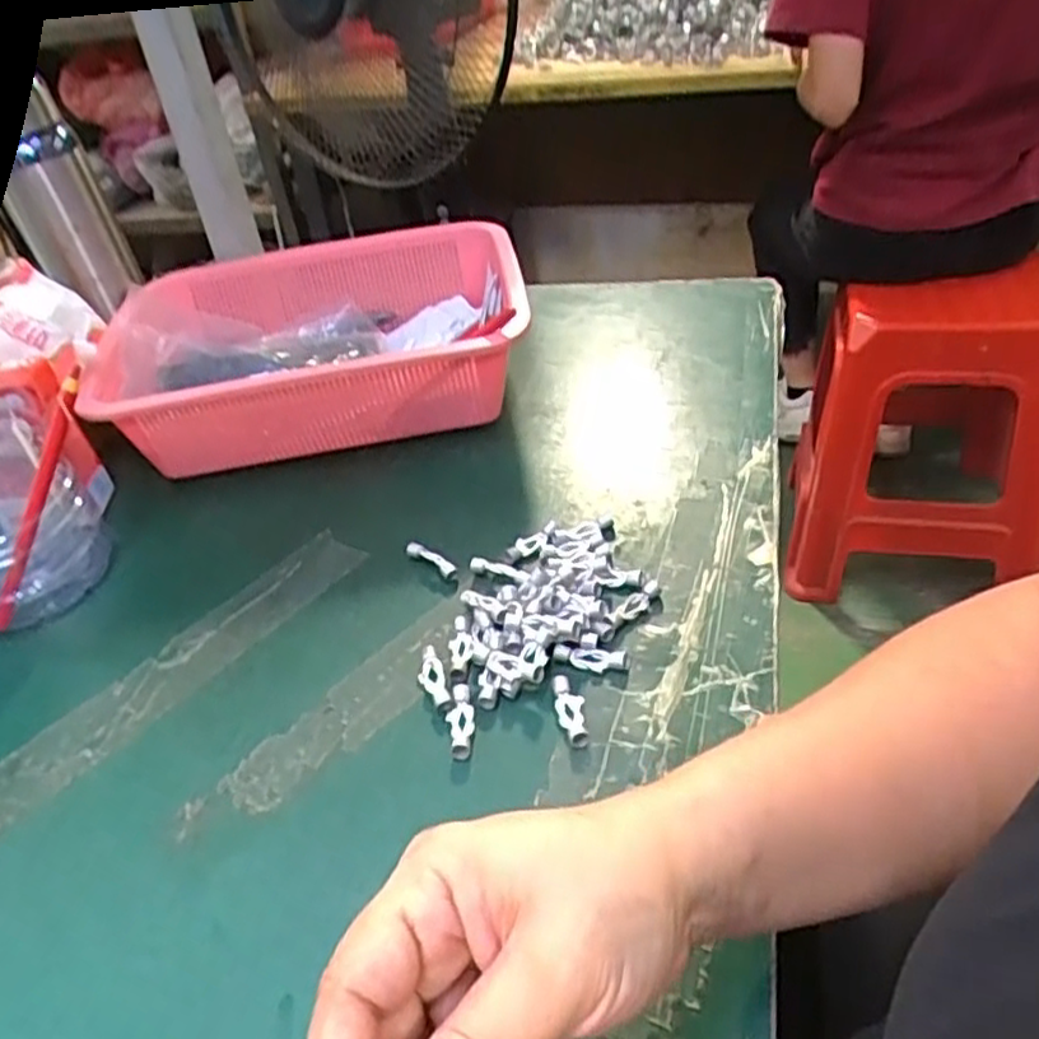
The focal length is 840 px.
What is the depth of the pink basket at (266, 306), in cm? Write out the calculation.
Endpoints: (77, 395), (530, 314)
Actual span: about 34.5 cm
Span in the image = sqrt((530 - 77)^2 + (395 - 314)^2) = 460 px
Depth = focal length * actual span / span in the image = 840 * 34.5 / 460 = 63.0 cm
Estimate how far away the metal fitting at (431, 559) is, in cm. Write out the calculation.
Endpoints: (406, 545), (457, 578)
Actual span: about 3.6 cm
Span in the image = sqrt((457 - 406)^2 + (578 - 545)^2) = 61 px
Depth = focal length * actual span / span in the image = 840 * 3.6 / 61 = 49.6 cm
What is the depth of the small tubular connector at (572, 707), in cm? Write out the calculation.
Endpoints: (566, 676), (573, 746)
Actual span: about 3.3 cm
Span in the image = sqrt((573 - 566)^2 + (746 - 676)^2) = 70 px
Depth = focal length * actual span / span in the image = 840 * 3.3 / 70 = 39.6 cm
